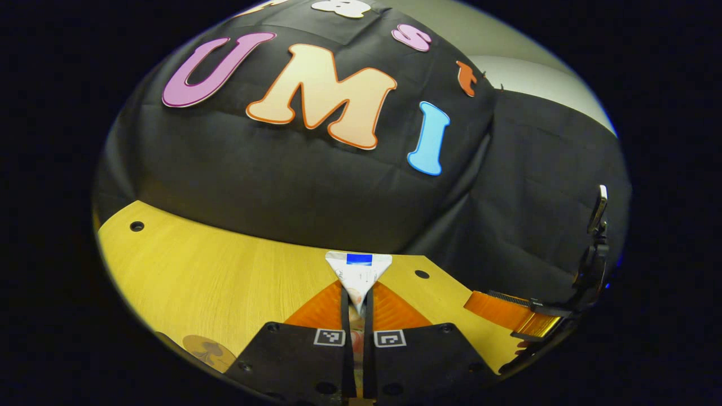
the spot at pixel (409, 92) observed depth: 417 mm
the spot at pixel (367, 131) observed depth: 428 mm
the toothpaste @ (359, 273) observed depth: 128 mm
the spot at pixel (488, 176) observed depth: 617 mm
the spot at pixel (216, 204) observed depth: 340 mm
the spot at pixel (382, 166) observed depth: 483 mm
